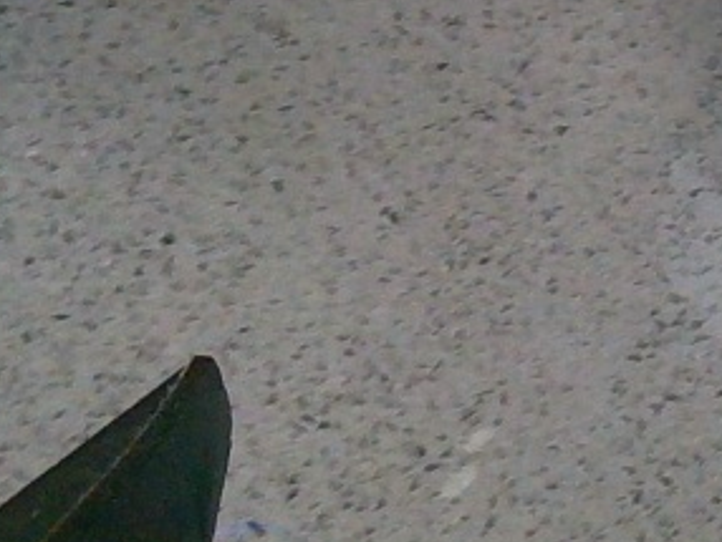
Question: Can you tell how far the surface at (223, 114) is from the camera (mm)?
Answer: Roughly 225mm.

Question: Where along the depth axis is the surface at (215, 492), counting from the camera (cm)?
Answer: 10.5cm or so.

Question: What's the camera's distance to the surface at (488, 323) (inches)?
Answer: I'd estimate 8.8in.

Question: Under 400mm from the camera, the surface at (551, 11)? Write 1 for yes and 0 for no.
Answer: 1

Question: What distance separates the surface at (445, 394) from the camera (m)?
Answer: 0.224m from the camera.

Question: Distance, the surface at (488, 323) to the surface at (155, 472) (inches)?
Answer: Around 5.6in.

